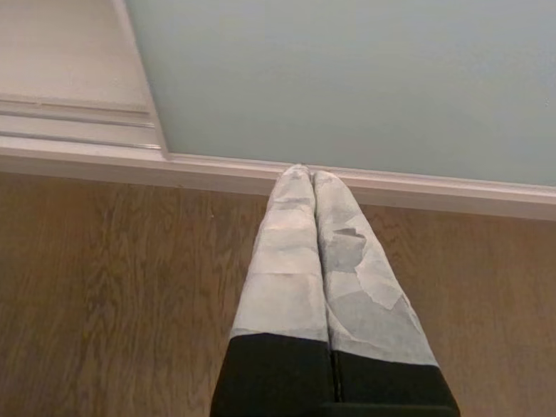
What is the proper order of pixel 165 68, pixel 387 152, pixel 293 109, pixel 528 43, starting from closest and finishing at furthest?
1. pixel 528 43
2. pixel 165 68
3. pixel 293 109
4. pixel 387 152

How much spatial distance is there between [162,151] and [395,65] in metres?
0.36

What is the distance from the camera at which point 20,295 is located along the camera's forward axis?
0.66 meters

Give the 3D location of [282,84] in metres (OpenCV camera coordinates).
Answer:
(0.005, -0.146, 0.538)

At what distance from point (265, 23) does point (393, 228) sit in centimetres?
41.4

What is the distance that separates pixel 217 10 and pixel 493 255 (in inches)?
22.59

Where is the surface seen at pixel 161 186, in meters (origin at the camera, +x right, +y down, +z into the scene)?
(-0.191, -0.036, 0.752)

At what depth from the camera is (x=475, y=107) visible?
21.86 inches

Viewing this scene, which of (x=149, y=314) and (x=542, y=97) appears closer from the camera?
(x=542, y=97)

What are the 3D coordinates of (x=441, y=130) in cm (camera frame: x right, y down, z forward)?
(21.0, -10.1, 59.6)

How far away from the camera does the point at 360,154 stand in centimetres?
65.6

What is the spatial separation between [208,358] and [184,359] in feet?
0.11

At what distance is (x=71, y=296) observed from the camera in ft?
2.19

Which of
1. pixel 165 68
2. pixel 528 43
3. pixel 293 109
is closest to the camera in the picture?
pixel 528 43

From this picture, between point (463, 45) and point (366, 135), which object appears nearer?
point (463, 45)

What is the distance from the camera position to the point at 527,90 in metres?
0.53

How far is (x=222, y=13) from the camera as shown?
1.489 feet

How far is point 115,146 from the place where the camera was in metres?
0.70

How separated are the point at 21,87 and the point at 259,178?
41.4 centimetres

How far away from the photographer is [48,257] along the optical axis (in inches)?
27.13

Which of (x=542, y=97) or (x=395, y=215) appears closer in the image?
(x=542, y=97)

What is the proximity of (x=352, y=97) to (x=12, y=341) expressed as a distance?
56.9 centimetres

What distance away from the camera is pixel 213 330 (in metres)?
0.66
